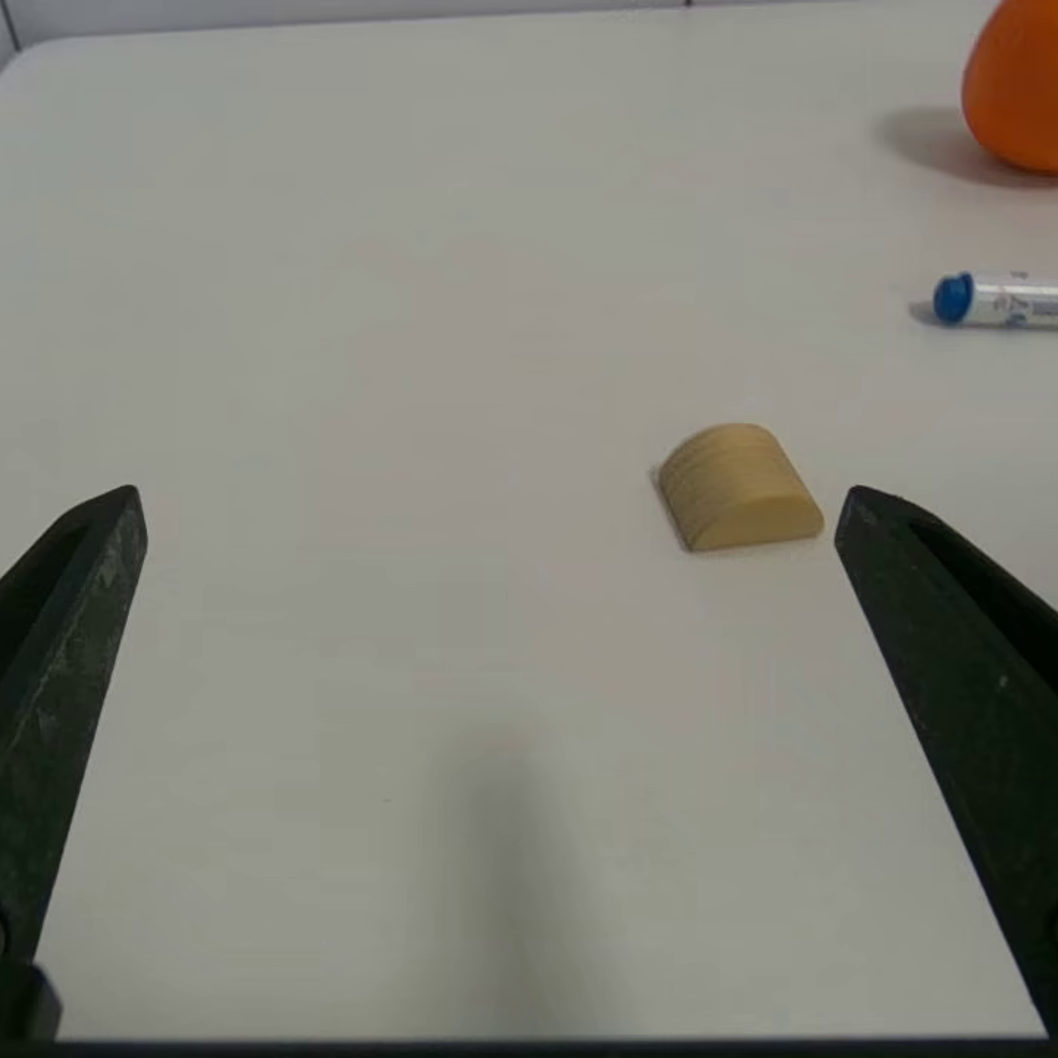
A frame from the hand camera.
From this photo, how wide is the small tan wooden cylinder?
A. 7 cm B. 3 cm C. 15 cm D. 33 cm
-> B. 3 cm
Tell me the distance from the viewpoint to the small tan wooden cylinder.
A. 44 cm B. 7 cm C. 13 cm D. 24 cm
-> D. 24 cm
